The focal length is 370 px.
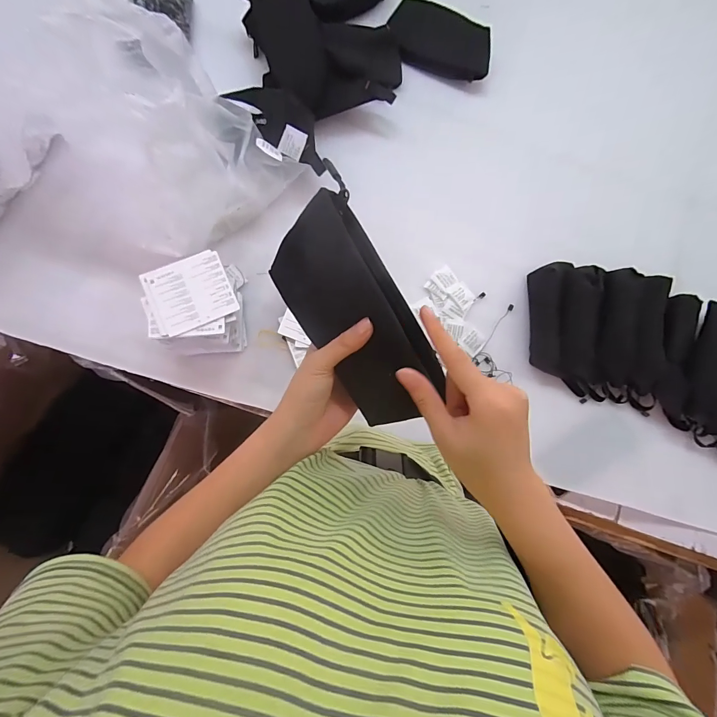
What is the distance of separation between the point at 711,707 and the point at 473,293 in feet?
3.398

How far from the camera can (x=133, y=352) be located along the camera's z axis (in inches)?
23.46

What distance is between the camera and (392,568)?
0.237 m

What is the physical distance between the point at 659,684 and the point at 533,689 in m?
0.171

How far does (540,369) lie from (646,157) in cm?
46.3

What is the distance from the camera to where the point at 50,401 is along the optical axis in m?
0.936

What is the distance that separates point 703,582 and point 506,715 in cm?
93.1

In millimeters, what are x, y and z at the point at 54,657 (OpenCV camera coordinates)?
(-161, 158, 196)

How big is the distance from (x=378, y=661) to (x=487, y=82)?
2.758 ft

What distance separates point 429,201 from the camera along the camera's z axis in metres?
0.648

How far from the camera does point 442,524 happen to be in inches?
12.14

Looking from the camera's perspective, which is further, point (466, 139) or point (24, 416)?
point (24, 416)

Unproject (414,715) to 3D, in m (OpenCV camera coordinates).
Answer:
(0.025, 0.160, 0.165)

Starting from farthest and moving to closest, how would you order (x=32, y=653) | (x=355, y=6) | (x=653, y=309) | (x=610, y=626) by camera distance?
(x=355, y=6), (x=653, y=309), (x=610, y=626), (x=32, y=653)

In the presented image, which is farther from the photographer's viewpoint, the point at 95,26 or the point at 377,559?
the point at 95,26

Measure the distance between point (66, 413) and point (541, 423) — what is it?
112.5cm

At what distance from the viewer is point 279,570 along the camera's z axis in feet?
0.664

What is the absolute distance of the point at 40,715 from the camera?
158 millimetres

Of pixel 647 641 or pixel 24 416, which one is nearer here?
pixel 647 641

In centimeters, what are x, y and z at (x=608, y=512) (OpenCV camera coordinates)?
(41.2, 25.4, 60.9)

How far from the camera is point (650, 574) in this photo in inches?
36.50

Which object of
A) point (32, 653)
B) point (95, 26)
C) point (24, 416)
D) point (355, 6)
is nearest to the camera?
point (32, 653)

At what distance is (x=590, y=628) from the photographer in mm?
278
